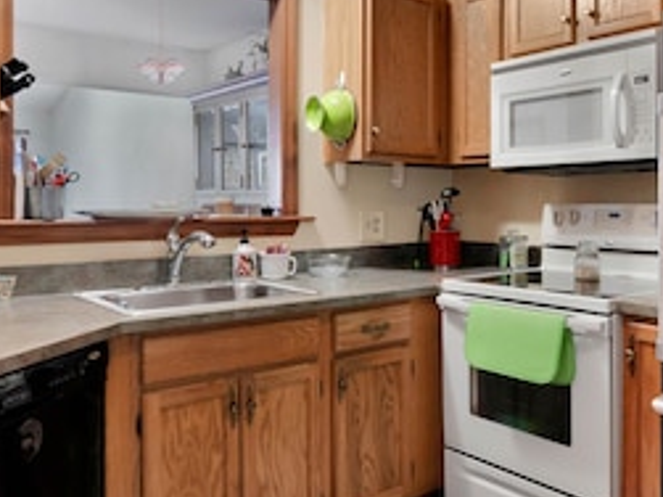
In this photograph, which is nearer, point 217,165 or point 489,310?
point 489,310

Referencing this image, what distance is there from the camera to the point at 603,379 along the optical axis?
191 centimetres

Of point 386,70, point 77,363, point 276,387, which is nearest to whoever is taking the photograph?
point 77,363

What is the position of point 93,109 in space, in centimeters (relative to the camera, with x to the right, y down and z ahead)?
(-163, -103, 544)

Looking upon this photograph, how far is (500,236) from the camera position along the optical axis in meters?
3.17

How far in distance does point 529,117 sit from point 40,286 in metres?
1.79

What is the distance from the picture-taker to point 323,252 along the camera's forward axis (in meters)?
3.15

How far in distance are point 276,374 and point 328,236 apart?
0.96 meters

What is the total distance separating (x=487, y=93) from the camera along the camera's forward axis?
284 cm

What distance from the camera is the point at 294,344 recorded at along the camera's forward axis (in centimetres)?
236

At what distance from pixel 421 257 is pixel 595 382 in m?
1.52

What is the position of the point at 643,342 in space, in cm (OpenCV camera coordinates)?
(91, 27, 187)

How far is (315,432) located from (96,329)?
817 mm

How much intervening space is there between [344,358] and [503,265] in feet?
3.03

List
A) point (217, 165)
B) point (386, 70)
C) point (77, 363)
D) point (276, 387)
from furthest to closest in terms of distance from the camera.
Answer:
point (217, 165)
point (386, 70)
point (276, 387)
point (77, 363)

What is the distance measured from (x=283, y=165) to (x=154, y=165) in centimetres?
269

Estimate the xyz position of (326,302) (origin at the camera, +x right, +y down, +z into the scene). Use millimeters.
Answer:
(10, 174, 2368)

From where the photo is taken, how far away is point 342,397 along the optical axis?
8.08 feet

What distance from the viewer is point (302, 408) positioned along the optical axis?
239 centimetres

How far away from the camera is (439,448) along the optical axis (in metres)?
2.69

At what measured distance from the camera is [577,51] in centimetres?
224

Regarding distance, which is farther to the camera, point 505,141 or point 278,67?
point 278,67

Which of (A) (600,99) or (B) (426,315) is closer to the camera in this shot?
(A) (600,99)
